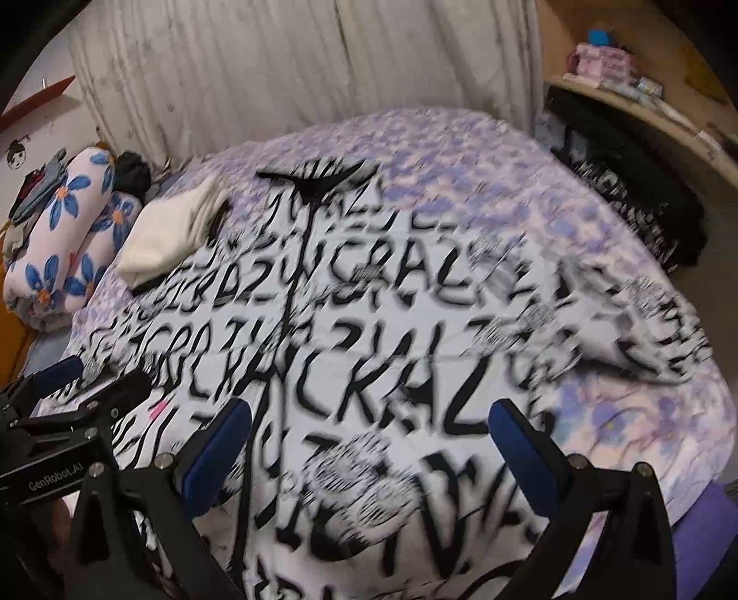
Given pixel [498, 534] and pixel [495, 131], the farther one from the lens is pixel [495, 131].
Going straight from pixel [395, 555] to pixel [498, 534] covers 85 mm.
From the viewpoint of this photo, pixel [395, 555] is 167 mm away.
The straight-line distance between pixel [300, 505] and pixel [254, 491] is 50 mm.
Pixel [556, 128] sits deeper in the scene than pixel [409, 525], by 620 mm.
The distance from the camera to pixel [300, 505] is 208 mm.
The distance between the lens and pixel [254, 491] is 220 mm.
